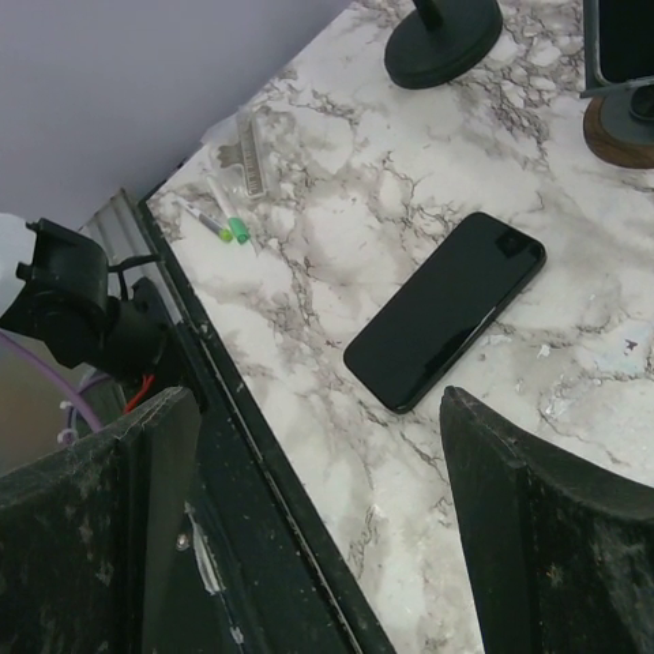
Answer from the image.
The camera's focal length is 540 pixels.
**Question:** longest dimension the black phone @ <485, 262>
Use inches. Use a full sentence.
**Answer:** The length of the black phone @ <485, 262> is about 5.8 in.

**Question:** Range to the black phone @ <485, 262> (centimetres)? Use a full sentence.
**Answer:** The camera sees the black phone @ <485, 262> at a depth of 36.0 cm.

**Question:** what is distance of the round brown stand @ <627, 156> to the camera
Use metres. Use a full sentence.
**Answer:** From the viewpoint of this photo, the round brown stand @ <627, 156> is 0.348 m away.

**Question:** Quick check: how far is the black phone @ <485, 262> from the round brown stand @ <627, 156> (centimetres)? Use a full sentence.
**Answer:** The vector from the black phone @ <485, 262> to the round brown stand @ <627, 156> has a length of 11.5 cm.

